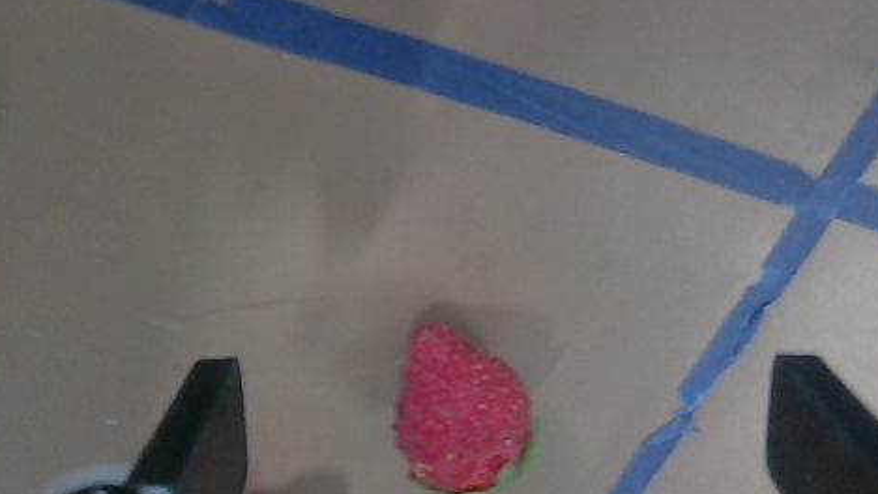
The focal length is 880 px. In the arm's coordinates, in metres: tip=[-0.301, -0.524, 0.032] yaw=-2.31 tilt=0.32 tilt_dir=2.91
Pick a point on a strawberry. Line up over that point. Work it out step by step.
Strawberry: at (465, 401)
Spot straight below the gripper: (468, 270)
Error right in the image ~ -0.005 m
Error up in the image ~ -0.018 m
Image right, in the arm's axes = (cos(yaw), sin(yaw)) = (cos(-2.31), sin(-2.31)) = (-0.674, -0.739)
Image up, in the arm's axes = (-sin(yaw), cos(yaw)) = (0.739, -0.674)
Move = error right * image right + error up * image up = -0.005 * (-0.674, -0.739) + (-0.018) * (0.739, -0.674) = (-0.010, 0.016) m
New position = tip + move = (-0.301, -0.524) + (-0.010, 0.016) = (-0.311, -0.508) m
Length of the move = sqrt((-0.010)**2 + 0.016**2) = 0.019 m
Already lined up (within 0.02 m)? 0.019 < 0.02, so yes
